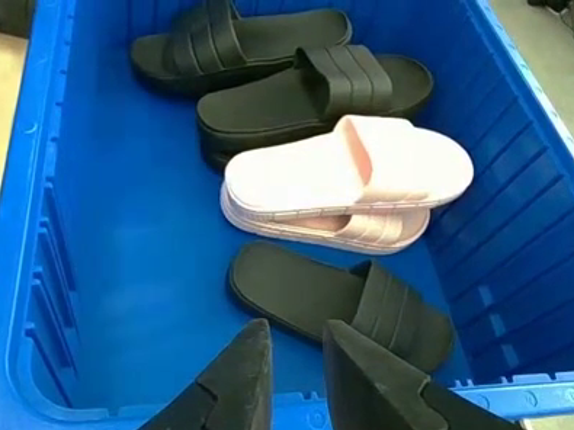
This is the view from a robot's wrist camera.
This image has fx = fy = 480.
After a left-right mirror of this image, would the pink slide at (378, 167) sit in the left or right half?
left

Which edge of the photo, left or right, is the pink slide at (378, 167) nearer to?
right

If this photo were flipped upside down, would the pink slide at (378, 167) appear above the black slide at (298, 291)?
no

